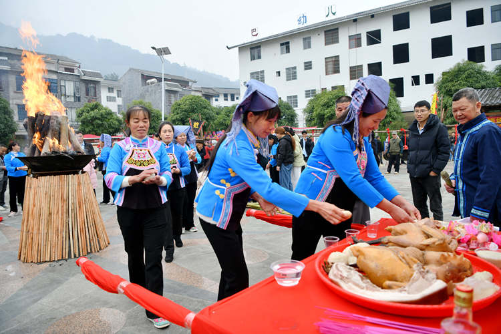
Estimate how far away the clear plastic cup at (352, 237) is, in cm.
209.8
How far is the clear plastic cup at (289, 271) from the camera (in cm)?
141.9
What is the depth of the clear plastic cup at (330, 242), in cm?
204.5
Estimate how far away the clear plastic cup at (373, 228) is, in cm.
220.9
